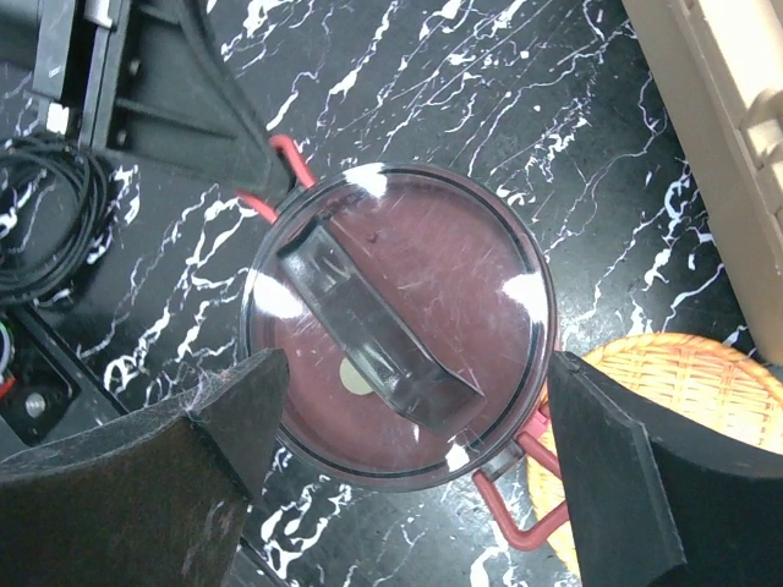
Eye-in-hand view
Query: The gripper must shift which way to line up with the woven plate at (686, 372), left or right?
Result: Hmm, right.
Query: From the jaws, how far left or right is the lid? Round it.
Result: 1cm left.
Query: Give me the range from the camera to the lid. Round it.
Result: That's 24cm.
